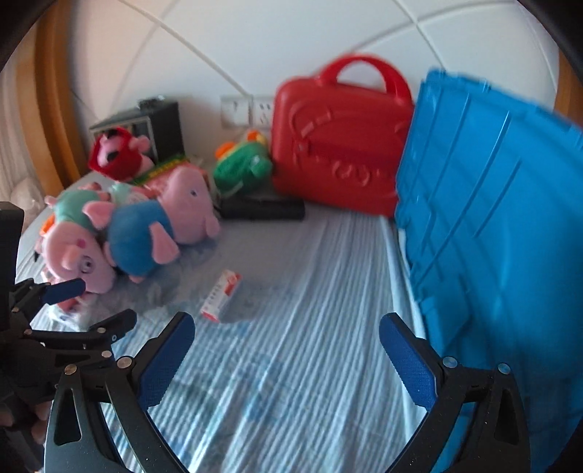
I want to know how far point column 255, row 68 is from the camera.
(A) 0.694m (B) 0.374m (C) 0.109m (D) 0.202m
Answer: B
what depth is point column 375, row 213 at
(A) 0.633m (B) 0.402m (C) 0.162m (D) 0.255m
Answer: B
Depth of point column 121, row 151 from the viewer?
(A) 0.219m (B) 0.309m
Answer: B
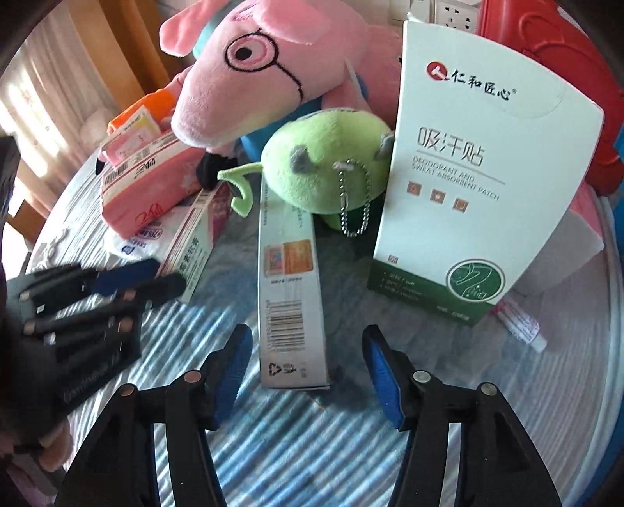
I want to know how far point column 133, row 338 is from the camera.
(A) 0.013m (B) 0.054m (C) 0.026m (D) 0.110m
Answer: D
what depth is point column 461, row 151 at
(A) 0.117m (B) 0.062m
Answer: B
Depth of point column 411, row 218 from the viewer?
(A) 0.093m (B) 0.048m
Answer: A
